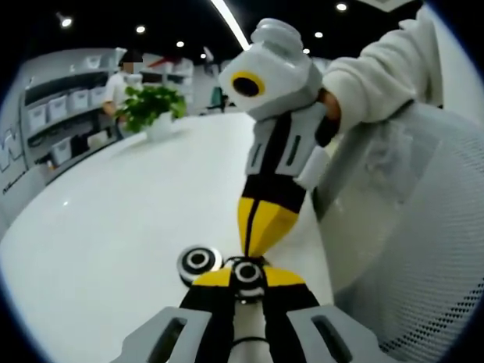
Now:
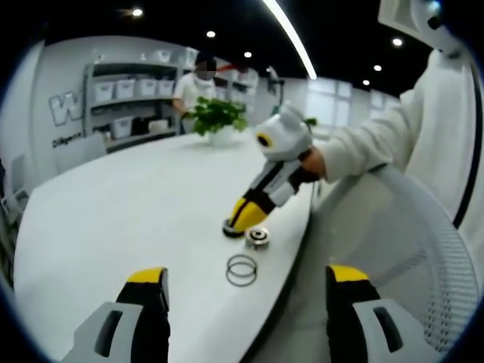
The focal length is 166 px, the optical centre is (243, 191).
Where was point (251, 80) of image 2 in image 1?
[186, 70]
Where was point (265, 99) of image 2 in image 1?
[202, 85]
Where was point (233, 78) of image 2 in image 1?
[167, 71]
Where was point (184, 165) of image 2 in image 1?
[118, 173]
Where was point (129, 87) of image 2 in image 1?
[62, 105]
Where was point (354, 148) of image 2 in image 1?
[366, 81]
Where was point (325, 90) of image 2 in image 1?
hidden
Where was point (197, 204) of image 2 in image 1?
[132, 229]
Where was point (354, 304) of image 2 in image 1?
on the gripper
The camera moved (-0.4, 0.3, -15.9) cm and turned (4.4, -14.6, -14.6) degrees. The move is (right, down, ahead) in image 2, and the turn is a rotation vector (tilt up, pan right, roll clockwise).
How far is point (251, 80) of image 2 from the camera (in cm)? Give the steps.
Match in image 1: (186, 70)
Lens distortion: too large to triangulate
Depth: about 399.6 cm
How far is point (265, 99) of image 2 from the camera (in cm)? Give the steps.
Match in image 1: (202, 85)
Lens distortion: too large to triangulate
Depth: about 473.2 cm
